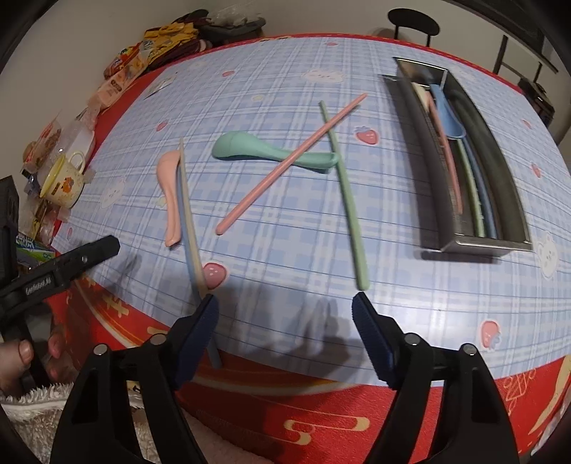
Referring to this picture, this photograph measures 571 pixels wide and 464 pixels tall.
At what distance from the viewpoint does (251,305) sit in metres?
0.165

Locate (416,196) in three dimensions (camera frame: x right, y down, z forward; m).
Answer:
(0.119, -0.037, 0.170)

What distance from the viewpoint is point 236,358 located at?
151 mm

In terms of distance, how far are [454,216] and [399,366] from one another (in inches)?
4.42

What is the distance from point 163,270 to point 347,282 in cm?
16.9

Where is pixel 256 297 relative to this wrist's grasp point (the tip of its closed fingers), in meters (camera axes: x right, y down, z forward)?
(-0.023, 0.010, 0.037)

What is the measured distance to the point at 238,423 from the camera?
128 mm

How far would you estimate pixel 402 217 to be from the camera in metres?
0.166

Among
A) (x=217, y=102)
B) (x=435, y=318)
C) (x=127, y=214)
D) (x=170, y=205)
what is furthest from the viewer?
(x=217, y=102)

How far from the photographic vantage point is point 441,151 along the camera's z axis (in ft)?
0.448

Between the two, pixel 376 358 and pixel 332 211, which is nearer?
pixel 376 358

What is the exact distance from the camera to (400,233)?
162 millimetres

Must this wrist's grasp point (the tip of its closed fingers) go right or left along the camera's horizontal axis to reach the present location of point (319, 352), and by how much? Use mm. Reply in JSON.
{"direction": "right", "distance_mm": 24}

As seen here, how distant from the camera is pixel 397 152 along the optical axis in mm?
190

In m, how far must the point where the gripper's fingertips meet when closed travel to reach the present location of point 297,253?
0.050

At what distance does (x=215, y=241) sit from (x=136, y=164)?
220 mm

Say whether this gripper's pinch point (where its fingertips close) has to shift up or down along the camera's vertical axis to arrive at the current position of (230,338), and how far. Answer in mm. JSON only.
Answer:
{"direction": "down", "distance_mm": 43}

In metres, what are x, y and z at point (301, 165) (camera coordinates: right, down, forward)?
(0.016, -0.069, 0.200)

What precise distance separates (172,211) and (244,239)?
0.296 feet

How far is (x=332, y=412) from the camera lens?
12.2cm

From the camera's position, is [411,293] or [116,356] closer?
[116,356]

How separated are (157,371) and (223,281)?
0.123 meters

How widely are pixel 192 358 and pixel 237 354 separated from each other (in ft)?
0.288

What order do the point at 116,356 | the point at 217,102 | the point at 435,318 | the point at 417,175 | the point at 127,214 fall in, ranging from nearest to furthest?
1. the point at 116,356
2. the point at 435,318
3. the point at 417,175
4. the point at 127,214
5. the point at 217,102

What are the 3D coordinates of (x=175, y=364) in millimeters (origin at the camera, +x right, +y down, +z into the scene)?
(-39, 46, 63)

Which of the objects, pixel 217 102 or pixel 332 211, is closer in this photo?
pixel 332 211

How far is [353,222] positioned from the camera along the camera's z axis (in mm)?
168
